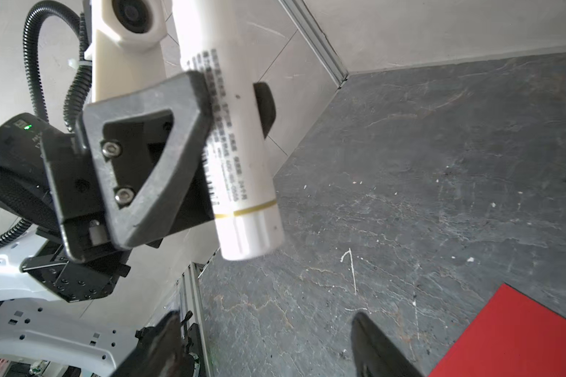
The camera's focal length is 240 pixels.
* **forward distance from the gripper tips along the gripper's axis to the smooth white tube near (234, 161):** 0.014 m
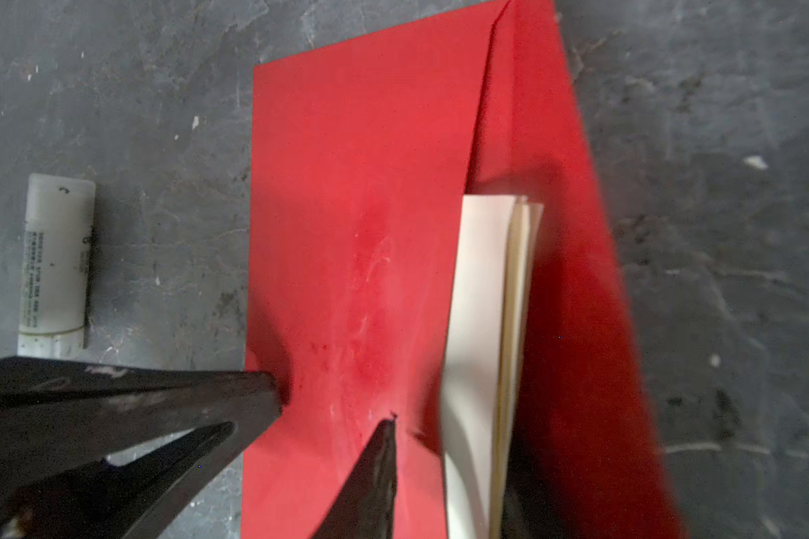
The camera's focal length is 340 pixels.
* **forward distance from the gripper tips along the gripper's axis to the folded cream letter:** 0.008 m
